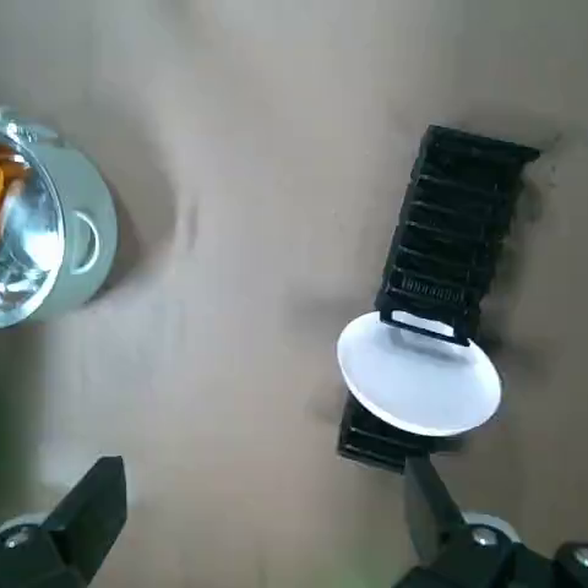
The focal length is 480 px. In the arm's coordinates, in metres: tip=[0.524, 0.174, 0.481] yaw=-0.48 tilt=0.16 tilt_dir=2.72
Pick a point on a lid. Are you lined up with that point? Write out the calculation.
Lid: at (430, 386)
Spot straight below the gripper: (347, 292)
Offset right in the picture ~ 0.099 m
Offset up in the picture ~ -0.095 m
Picture right, in the arm's axes = (cos(yaw), sin(yaw)) = (cos(-0.48), sin(-0.48)) = (0.887, -0.462)
Picture up, in the arm's axes = (-sin(yaw), cos(yaw)) = (0.462, 0.887)
Move = offset right * picture right + offset up * picture up = 0.099 * (0.887, -0.462) + (-0.095) * (0.462, 0.887) = (0.044, -0.130) m
New position = tip + move = (0.524, 0.174) + (0.044, -0.130) = (0.568, 0.044) m
Length of the move = sqrt(0.044**2 + (-0.130)**2) = 0.137 m
Lined up (within 0.02 m)? 0.137 >= 0.02, so no
